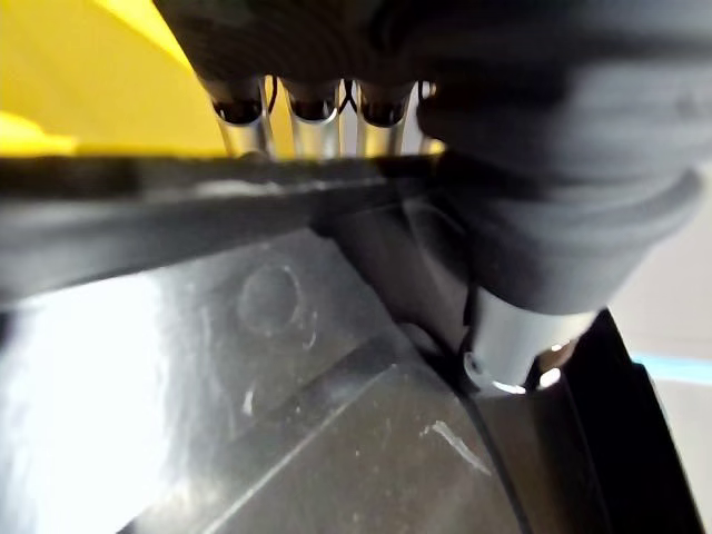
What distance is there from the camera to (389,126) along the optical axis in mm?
118

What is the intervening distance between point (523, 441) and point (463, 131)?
115mm

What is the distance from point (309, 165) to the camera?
8.2 cm

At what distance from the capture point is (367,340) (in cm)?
8.7

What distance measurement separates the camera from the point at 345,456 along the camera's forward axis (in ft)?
0.238

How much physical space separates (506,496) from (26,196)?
143mm

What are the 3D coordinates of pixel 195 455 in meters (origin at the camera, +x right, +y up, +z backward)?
(-0.028, -0.029, -0.056)

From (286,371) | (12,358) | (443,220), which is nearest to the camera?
(12,358)

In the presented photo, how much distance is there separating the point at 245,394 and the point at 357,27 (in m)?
0.076

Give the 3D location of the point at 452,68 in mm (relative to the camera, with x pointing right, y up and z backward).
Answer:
(16, 37, -61)

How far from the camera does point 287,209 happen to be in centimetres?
8.2

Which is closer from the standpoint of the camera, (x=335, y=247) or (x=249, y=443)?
(x=249, y=443)

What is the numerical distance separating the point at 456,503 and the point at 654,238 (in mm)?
84

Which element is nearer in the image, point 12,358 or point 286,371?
point 12,358

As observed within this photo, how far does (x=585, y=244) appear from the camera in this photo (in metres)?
0.061

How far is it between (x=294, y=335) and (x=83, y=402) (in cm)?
3.6

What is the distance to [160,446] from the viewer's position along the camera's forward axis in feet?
0.176

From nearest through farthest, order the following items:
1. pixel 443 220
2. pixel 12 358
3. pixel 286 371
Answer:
1. pixel 12 358
2. pixel 286 371
3. pixel 443 220

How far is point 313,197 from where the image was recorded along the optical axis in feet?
0.276

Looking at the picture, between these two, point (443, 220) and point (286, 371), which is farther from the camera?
point (443, 220)

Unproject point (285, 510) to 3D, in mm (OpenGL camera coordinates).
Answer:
(-15, -43, -62)

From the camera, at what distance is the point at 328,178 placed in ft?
0.277
